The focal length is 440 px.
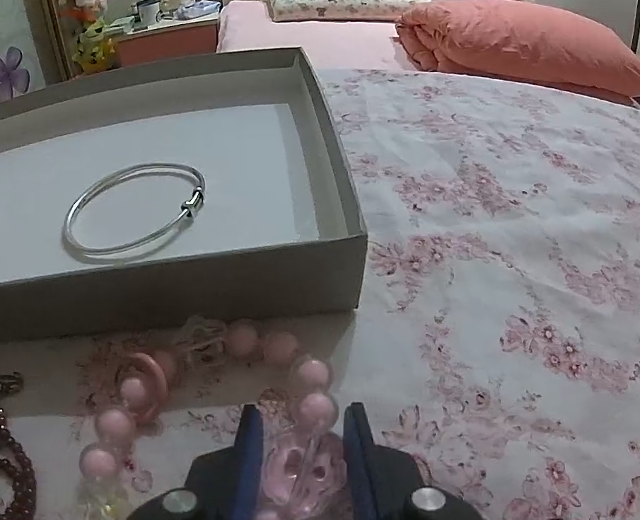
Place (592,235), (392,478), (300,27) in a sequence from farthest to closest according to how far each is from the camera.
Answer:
(300,27)
(592,235)
(392,478)

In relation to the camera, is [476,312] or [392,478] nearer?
[392,478]

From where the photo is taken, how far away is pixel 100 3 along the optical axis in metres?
1.577

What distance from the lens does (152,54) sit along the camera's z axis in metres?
1.641

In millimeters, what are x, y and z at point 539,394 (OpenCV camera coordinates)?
(76, 44, 130)

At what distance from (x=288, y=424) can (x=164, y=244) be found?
9.7 centimetres

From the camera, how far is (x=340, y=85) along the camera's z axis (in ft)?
1.007

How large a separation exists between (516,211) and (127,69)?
0.863ft

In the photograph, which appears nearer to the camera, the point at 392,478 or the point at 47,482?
the point at 392,478

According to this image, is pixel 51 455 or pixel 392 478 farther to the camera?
pixel 51 455

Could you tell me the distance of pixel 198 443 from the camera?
11.8 cm

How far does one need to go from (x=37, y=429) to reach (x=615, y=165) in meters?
0.357

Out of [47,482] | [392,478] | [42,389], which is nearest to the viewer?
[392,478]

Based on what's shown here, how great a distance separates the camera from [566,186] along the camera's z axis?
0.733 feet

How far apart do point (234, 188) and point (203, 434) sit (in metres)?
0.122

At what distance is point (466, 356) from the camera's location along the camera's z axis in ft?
0.465

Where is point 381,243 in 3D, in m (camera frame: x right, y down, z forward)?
(0.026, -0.007, 0.181)

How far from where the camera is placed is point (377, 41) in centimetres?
132.5

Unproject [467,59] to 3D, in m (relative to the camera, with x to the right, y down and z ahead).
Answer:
(0.363, -0.504, 0.956)

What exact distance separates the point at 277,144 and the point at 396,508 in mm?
203

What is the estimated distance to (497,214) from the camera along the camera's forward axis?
199 millimetres

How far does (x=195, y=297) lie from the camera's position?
13.6 cm

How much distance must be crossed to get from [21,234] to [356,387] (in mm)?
183
